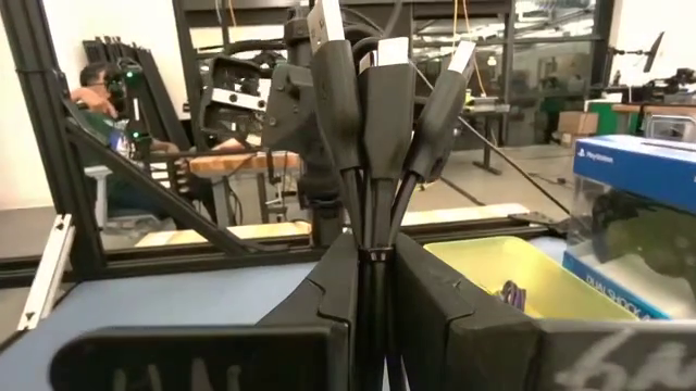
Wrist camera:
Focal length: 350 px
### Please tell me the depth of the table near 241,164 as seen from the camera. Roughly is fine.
About 151 cm.

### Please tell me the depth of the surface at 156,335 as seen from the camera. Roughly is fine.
About 3 cm.

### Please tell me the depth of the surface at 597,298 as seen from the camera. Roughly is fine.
About 30 cm.

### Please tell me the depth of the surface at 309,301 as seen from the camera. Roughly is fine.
About 6 cm.

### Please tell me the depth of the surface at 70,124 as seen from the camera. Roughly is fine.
About 46 cm.

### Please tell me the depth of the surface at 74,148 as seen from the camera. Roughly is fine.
About 47 cm.

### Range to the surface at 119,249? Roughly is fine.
Around 57 cm.

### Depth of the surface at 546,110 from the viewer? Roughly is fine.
Depth: 432 cm.

